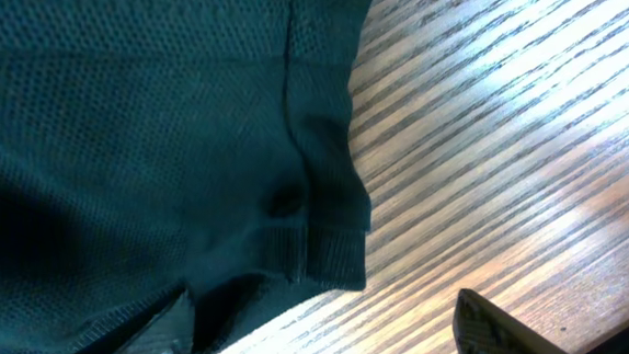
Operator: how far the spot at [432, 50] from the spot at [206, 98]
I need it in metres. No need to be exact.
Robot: 0.06 meters
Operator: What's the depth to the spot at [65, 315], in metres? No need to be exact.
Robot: 0.08 meters
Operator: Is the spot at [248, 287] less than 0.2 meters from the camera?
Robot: yes
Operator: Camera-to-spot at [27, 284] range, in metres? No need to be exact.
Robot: 0.08 meters
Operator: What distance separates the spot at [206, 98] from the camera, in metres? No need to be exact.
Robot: 0.08 meters
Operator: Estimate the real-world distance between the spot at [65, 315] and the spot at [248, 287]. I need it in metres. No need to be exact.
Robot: 0.04 meters
